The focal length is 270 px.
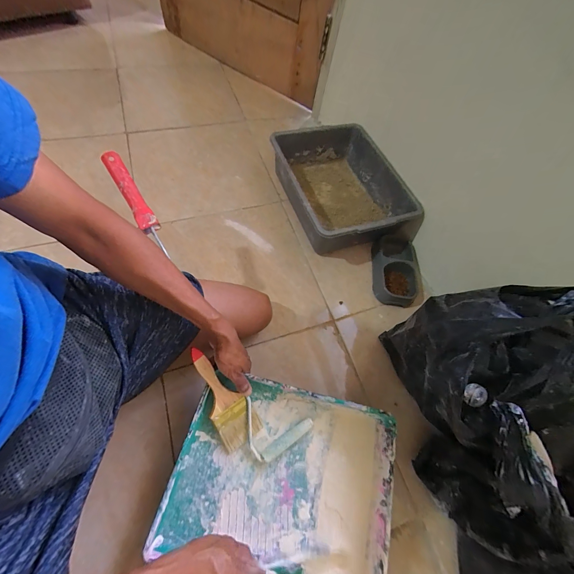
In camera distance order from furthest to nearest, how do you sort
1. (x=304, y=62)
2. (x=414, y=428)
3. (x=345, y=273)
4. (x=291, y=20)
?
1. (x=304, y=62)
2. (x=291, y=20)
3. (x=345, y=273)
4. (x=414, y=428)

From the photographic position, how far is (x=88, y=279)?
0.389m

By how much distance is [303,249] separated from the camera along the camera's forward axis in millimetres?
729

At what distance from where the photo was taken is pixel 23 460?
253 millimetres

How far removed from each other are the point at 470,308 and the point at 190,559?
1.523ft

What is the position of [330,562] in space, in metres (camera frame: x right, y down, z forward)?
(0.069, 0.434, 0.418)

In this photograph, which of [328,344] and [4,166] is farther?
[328,344]

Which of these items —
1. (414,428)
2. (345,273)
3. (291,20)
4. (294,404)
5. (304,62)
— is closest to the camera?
(294,404)

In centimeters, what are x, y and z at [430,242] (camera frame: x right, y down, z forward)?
(45.5, -14.1, 84.2)

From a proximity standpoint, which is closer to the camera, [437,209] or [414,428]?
[414,428]

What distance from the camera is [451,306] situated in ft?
1.373

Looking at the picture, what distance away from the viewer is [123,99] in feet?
2.874

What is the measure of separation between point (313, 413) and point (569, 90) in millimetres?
690

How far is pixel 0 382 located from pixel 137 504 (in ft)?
1.192

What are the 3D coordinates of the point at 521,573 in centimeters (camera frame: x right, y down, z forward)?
(33.0, 40.3, 37.3)

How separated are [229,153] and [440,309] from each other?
74.5 centimetres

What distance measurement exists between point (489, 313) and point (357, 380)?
0.999 feet

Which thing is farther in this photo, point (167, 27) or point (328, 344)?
point (167, 27)

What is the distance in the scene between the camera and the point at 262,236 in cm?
72.7

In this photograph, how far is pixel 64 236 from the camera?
0.921 feet

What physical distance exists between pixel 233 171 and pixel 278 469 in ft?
2.504

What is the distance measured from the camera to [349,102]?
2.983 ft

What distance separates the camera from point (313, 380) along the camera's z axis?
563mm
